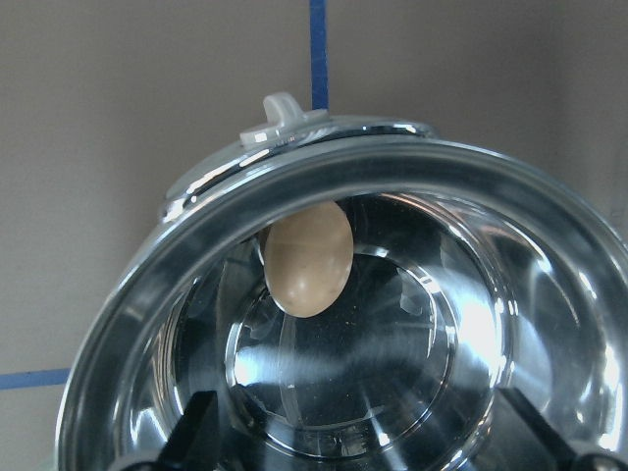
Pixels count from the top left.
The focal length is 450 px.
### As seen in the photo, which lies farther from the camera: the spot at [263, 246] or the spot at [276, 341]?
the spot at [276, 341]

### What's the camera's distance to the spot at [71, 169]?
268 mm

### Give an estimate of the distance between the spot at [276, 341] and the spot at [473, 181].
154 mm

